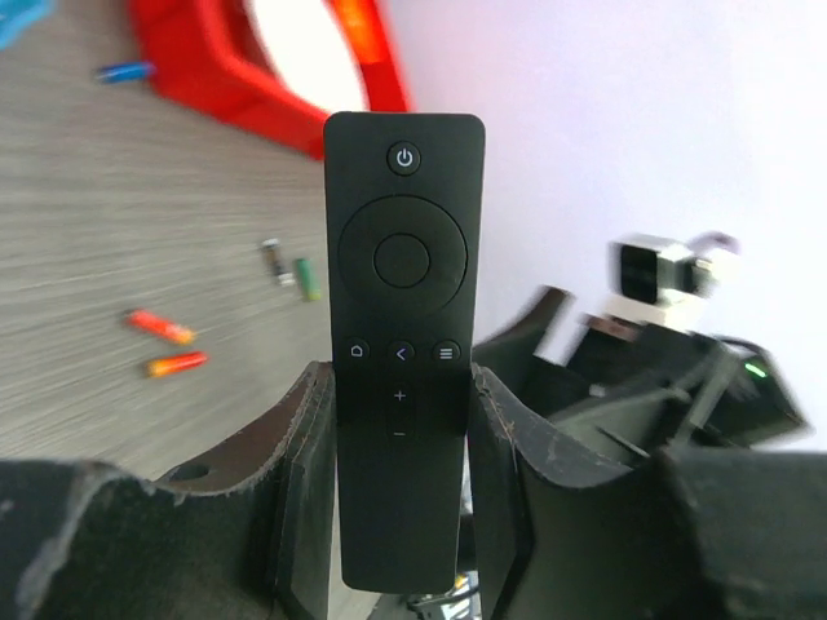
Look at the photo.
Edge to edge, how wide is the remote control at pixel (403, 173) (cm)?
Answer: 3.5
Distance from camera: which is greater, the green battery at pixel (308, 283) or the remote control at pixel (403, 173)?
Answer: green battery
